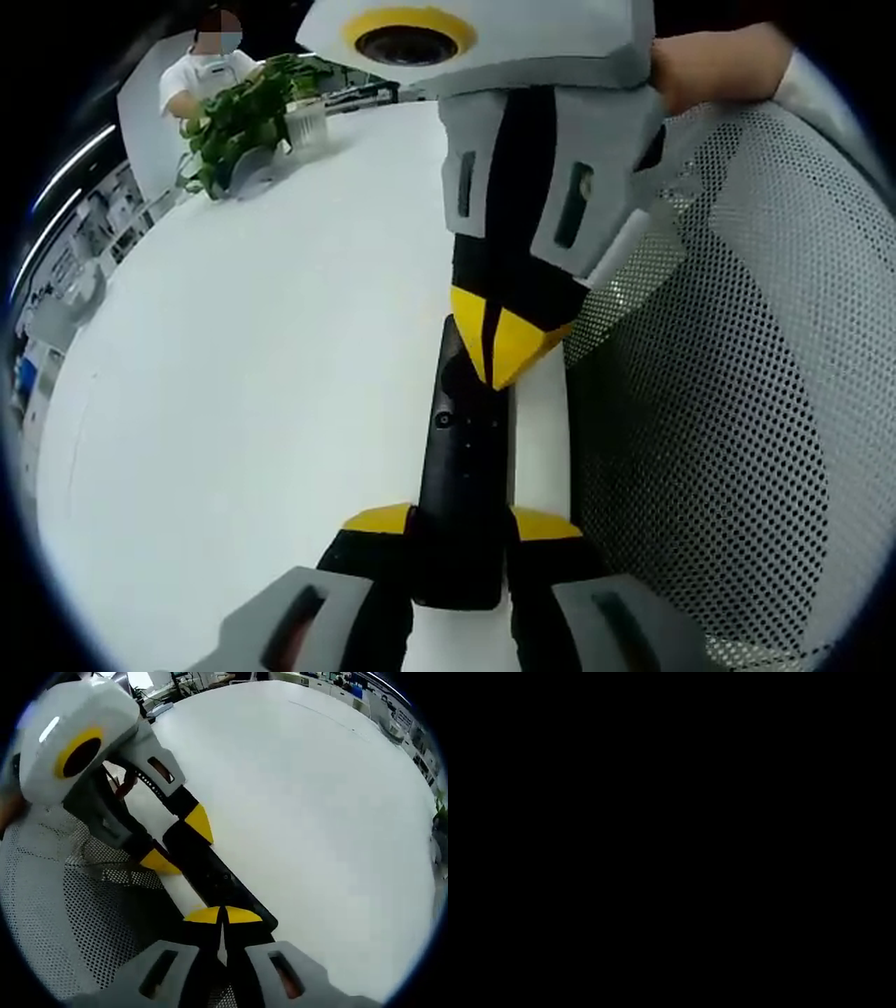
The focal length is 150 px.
Question: Camera-to-point at (315,752) range?
Answer: 18.7 cm.

Question: What's the camera's distance to the remote @ (224,882)?
Answer: 13.6 cm.

Question: Depth estimate for the point at (167,850), please.
Answer: 15.8 cm.

